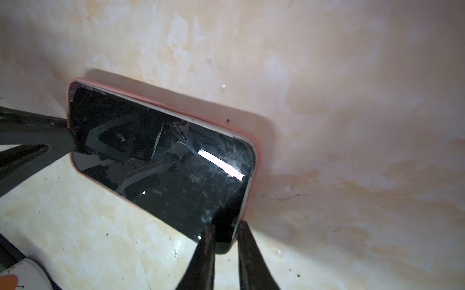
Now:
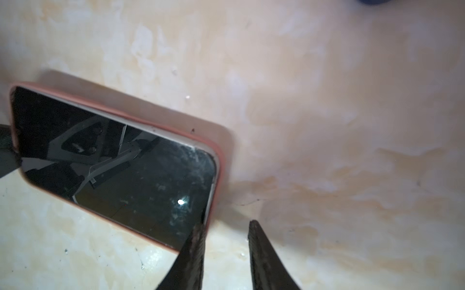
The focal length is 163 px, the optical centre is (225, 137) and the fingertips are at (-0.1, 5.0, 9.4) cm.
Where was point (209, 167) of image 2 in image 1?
[247, 158]
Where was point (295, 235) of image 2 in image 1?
[341, 236]
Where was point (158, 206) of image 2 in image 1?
[191, 199]
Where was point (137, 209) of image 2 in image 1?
[169, 201]
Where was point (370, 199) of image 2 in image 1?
[440, 198]
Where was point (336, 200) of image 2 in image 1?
[394, 199]
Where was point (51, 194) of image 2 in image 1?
[95, 182]
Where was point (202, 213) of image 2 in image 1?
[236, 208]
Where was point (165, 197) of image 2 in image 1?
[198, 190]
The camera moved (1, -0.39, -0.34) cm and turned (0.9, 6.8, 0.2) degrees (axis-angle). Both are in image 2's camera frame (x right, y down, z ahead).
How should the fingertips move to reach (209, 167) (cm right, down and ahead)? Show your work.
Match in image 1: (247, 158)
Lens distortion: small
Corrected for the turn = (247, 158) rotated by (-0.9, -6.8, -0.2) degrees = (228, 160)
Shift in x = 228 - 209 = 19 px
Pixels from centre = 228 - 225 = 3 px
Depth = (focal length × move right - pixels from centre × move ahead) / shift = (163 × 1 - 3 × (-0.34)) / 19 = (163 - (-1.02)) / 19 = 164.02 / 19 = 8.6 cm
Right of the camera = (x - centre x) × depth / focal length = (209 - 225) × 8.6 / 163 = -0.8 cm
Down from the camera = (y - centre y) × depth / focal length = (167 - 137) × 8.6 / 163 = 1.6 cm
Offset = (right, down, depth) - fingertips = (-0.8, 1.6, 8.6) - (-0.1, 5.0, 9.4) = (-0.7, -3.4, -0.8) cm
Would the fingertips close on that exact spot? no
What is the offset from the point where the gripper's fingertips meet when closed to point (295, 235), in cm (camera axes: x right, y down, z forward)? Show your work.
Match in image 1: (341, 236)
Lens distortion: small
Corrected for the turn = (341, 236) rotated by (-0.9, -6.8, -0.2) degrees = (315, 232)
Shift in x = 315 - 295 = 20 px
Pixels from centre = 315 - 225 = 90 px
Depth = (focal length × move right - pixels from centre × move ahead) / shift = (163 × 1 - 90 × (-0.34)) / 20 = (163 - (-30.6)) / 20 = 193.6 / 20 = 9.7 cm
Right of the camera ≈ 4.2 cm
Down from the camera ≈ 5.5 cm
Offset = (right, down, depth) - fingertips = (4.2, 5.5, 9.7) - (-0.1, 5.0, 9.4) = (4.3, 0.5, 0.3) cm
Would the fingertips close on that exact spot? maybe
